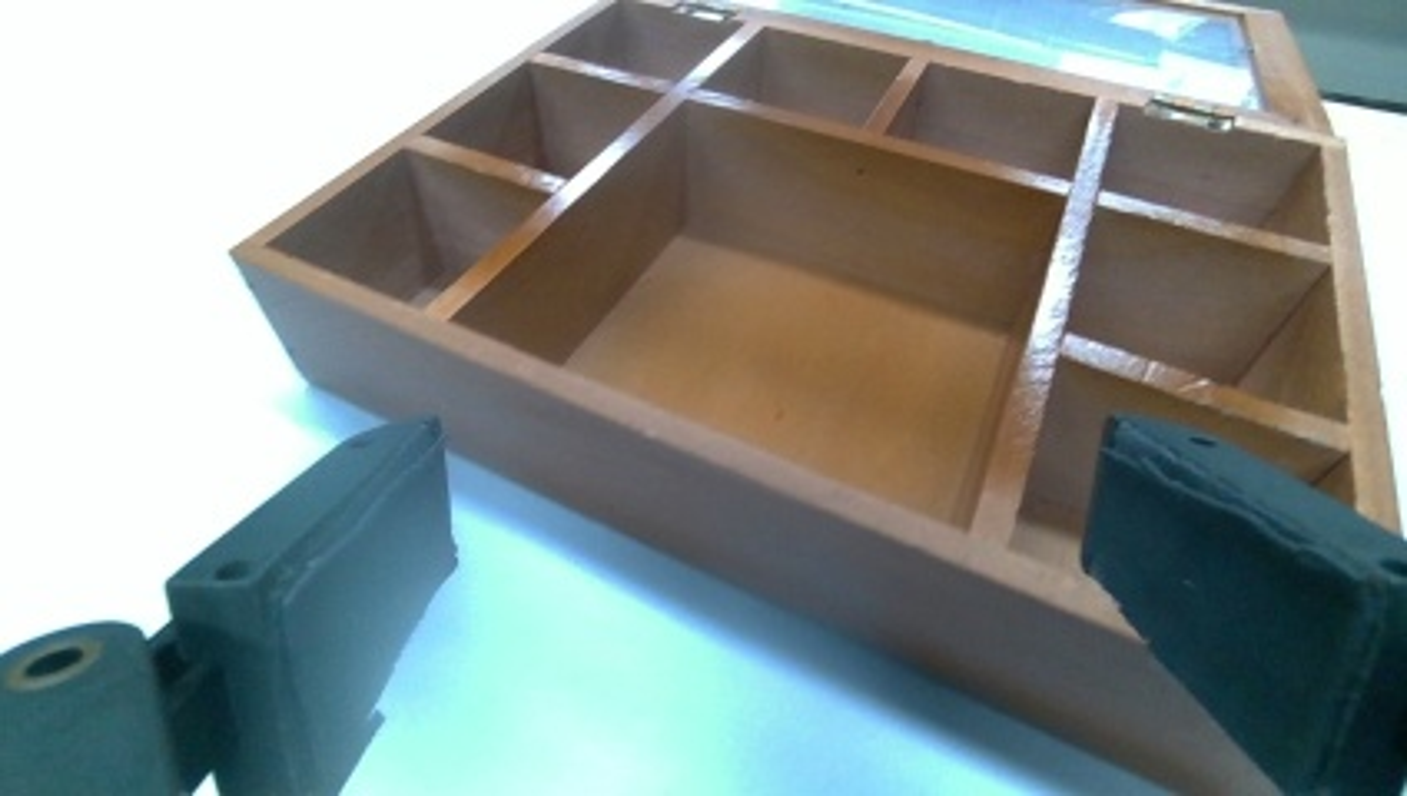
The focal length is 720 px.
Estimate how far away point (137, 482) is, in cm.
20.0
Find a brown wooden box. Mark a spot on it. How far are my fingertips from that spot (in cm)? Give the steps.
Where the fingertips would meet: at (759, 439), depth ≈ 11.2 cm
Brown wooden box: at (774, 266), depth ≈ 25.2 cm
Ahead = object depth - fingertip depth = 25.2 - 11.2 = 14.0 cm
Right of the fingertips ≈ 1.6 cm
Down from the fingertips ≈ -5.2 cm
Total distance = sqrt(ahead^2 + right^2 + down^2) = sqrt(14.0^2 + 1.6^2 + (-5.2)^2) = 15.0 cm
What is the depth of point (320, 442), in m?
0.21
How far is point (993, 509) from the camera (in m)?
0.13
